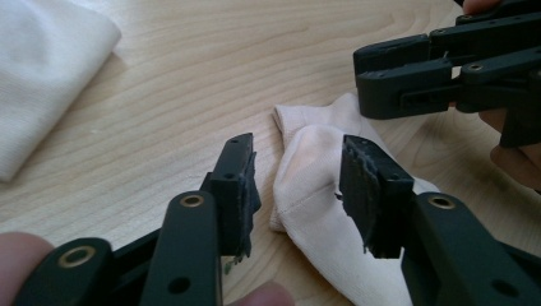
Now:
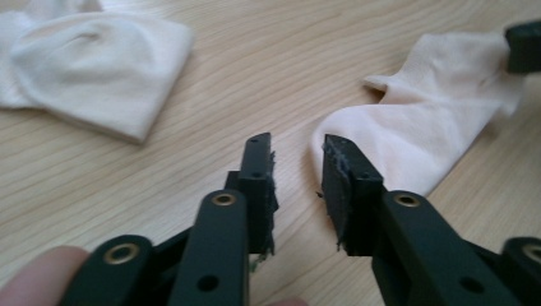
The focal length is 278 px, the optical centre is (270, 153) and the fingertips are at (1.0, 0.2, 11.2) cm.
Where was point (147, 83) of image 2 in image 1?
[28, 94]
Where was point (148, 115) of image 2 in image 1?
[25, 140]
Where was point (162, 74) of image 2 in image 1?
[57, 82]
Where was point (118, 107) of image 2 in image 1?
out of view
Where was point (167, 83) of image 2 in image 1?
[65, 95]
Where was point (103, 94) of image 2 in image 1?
out of view
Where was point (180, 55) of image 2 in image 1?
[92, 56]
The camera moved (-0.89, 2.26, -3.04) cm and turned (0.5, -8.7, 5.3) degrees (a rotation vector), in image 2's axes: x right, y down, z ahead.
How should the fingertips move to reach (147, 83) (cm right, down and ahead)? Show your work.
Match in image 1: (28, 94)
Lens distortion: small
With the camera's turn undone = (28, 94) rotated by (-0.5, 8.7, -5.3) degrees = (91, 121)
Parallax in x = 91 - 147 = -56 px
Pixels from centre = 91 - 270 = -179 px
Depth = (focal length * move right - pixels from centre * move ahead) / parallax = (278 * (-0.89) - (-179) * (-3.04)) / (-56) = (-247.42 - 544.16) / (-56) = -791.58 / (-56) = 14.1 cm
Right of the camera = (x - centre x) * depth / focal length = (147 - 270) * 14.1 / 278 = -6.2 cm
Down from the camera = (y - centre y) * depth / focal length = (83 - 153) * 14.1 / 278 = -3.6 cm
From the fingertips = (right, down, depth) - fingertips = (-6.2, -3.6, 14.1) - (1.0, 0.2, 11.2) = (-7.2, -3.8, 2.9) cm
Between the fingers? no
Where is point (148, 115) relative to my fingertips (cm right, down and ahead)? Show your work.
Match in image 1: (25, 140)
Lens distortion: small
With the camera's turn undone = (25, 140) rotated by (-0.5, 8.7, -5.3) degrees = (92, 162)
Parallax in x = 92 - 148 = -56 px
Pixels from centre = 92 - 270 = -178 px
Depth = (focal length * move right - pixels from centre * move ahead) / parallax = (278 * (-0.89) - (-178) * (-3.04)) / (-56) = (-247.42 - 541.12) / (-56) = -788.54 / (-56) = 14.1 cm
Right of the camera = (x - centre x) * depth / focal length = (148 - 270) * 14.1 / 278 = -6.2 cm
Down from the camera = (y - centre y) * depth / focal length = (115 - 153) * 14.1 / 278 = -1.9 cm
From the fingertips = (right, down, depth) - fingertips = (-6.2, -1.9, 14.1) - (1.0, 0.2, 11.2) = (-7.2, -2.1, 2.9) cm
Between the fingers? no
